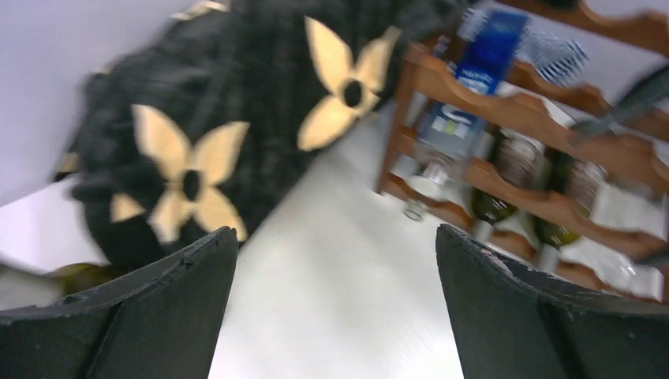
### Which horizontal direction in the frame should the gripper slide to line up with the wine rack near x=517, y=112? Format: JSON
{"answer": "right"}

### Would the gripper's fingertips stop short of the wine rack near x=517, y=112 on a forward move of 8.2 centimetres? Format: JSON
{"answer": true}

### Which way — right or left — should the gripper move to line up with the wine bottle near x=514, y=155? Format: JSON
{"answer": "right"}

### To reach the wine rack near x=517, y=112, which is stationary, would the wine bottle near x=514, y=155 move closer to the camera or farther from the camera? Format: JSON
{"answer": "closer"}

